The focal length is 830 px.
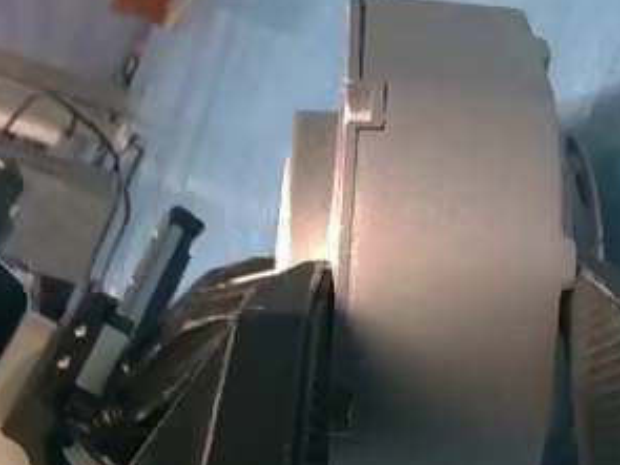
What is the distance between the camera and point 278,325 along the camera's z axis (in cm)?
8.1

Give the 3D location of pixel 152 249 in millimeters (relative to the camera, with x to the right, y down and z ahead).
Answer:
(-48, 5, 257)

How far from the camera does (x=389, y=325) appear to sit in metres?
0.093

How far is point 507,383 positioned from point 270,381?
0.104 feet

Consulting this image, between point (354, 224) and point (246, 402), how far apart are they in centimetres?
3.0

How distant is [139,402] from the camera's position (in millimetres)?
205

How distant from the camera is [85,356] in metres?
0.220

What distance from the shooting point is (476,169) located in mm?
98

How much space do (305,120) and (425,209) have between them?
32 mm

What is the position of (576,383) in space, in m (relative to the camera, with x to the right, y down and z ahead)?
(0.030, 0.017, 0.092)

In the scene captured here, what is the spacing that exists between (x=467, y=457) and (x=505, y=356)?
13 mm

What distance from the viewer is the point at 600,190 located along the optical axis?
14.9 cm

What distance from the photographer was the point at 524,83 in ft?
0.350

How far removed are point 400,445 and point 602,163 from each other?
0.080m

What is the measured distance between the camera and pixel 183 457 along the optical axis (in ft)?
0.227

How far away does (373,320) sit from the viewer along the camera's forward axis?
0.306ft

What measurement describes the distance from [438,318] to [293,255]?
26 millimetres

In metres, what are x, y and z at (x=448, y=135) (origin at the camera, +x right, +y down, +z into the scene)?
(0.017, -0.012, 0.100)
